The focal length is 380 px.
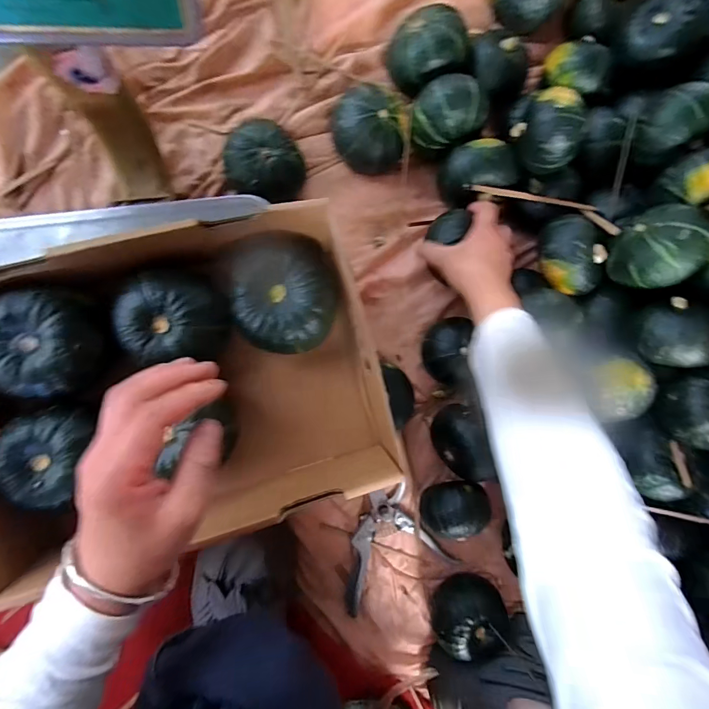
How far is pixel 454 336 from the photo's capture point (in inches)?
18.46

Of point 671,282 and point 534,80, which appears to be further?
point 534,80

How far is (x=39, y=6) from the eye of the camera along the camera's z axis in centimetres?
20.5

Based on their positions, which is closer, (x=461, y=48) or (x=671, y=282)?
(x=671, y=282)

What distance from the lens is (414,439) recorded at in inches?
20.63

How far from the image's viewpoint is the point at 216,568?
17.58 inches

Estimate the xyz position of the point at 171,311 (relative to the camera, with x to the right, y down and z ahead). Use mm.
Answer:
(-154, -36, 317)

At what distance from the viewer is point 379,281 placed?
0.505 meters

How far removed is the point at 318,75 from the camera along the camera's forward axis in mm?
473

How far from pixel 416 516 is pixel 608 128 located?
54.8 cm

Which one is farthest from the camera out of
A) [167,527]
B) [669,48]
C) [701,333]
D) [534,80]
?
[534,80]

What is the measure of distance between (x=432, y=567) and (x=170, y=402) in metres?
0.475

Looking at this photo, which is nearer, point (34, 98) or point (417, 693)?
point (34, 98)

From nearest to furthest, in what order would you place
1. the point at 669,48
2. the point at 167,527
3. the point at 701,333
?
the point at 167,527 → the point at 701,333 → the point at 669,48

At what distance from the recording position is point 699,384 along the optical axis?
0.404 m

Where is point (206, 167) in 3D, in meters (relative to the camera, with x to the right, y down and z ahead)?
(-0.188, -0.237, 0.478)

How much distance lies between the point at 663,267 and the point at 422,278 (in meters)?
0.260

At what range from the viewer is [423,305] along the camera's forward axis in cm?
52.0

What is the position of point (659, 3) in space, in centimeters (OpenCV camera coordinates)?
(35.6, -40.9, 44.0)

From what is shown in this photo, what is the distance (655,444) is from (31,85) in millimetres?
810

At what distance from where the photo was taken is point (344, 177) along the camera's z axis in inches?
19.32

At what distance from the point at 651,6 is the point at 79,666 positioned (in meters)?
0.803

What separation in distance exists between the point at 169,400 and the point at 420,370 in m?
0.360
